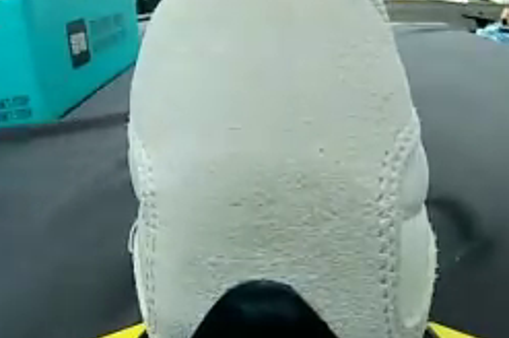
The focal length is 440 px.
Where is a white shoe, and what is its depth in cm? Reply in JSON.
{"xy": [279, 161], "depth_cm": 7.7}
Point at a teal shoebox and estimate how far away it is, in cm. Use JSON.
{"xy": [17, 58], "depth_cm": 35.9}
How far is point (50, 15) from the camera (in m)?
0.39
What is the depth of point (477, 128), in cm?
32.6
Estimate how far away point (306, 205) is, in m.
0.08
